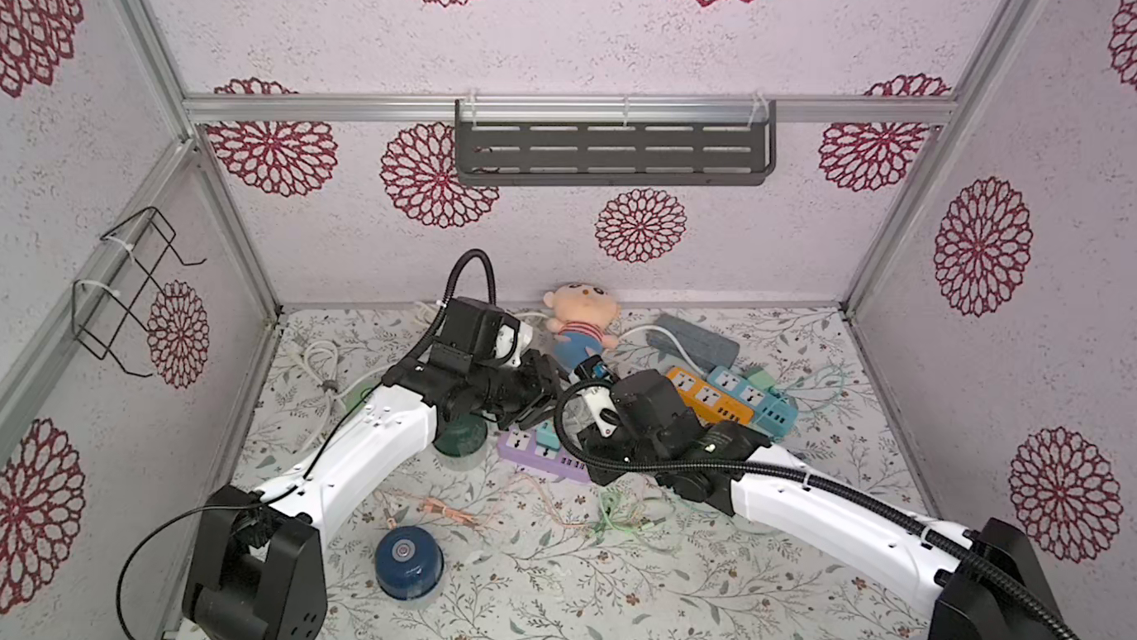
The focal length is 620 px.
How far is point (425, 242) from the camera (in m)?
1.160
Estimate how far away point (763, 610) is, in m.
0.863
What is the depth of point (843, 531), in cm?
49.9
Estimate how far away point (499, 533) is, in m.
0.939
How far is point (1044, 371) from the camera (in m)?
0.824
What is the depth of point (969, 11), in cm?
86.1
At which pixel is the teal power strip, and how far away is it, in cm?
(775, 413), 104.3 cm
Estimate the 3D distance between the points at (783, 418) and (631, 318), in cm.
34.7
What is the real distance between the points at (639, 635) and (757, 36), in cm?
86.2
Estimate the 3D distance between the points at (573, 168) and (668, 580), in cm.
63.3
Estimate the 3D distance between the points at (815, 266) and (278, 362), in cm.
105.9
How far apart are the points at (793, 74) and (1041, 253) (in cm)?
42.3
